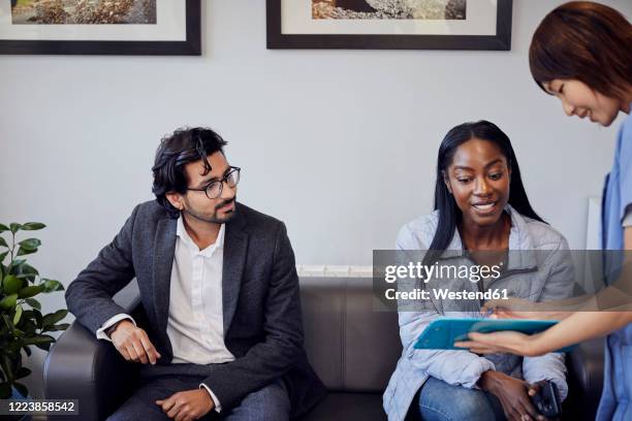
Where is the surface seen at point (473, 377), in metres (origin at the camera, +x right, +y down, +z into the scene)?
(0.43, 0.46, 1.94)

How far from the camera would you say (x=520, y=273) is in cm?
210

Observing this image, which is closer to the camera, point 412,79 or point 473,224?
point 473,224

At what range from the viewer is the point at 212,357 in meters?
2.18

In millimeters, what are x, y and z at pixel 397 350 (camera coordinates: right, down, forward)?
(278, 480, 2422)

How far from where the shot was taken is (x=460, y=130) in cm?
215

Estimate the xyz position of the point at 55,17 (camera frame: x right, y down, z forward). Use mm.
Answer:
(-997, -740, 2697)

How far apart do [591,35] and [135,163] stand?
199 centimetres

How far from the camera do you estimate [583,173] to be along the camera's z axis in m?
2.63

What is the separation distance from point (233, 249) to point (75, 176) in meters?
0.99

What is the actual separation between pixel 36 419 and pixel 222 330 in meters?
1.27

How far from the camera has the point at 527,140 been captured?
8.63 ft

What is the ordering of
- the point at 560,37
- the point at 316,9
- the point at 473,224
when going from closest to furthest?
1. the point at 560,37
2. the point at 473,224
3. the point at 316,9

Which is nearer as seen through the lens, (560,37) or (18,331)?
(560,37)

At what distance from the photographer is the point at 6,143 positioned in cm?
282

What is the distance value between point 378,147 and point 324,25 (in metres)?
0.49

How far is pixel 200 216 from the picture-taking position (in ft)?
7.02

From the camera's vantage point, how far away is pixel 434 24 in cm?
257

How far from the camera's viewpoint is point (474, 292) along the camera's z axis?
84.7 inches

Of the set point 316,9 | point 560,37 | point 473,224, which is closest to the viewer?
point 560,37

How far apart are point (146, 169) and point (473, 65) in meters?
1.32

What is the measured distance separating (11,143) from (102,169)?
38 cm

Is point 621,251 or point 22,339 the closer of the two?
point 621,251
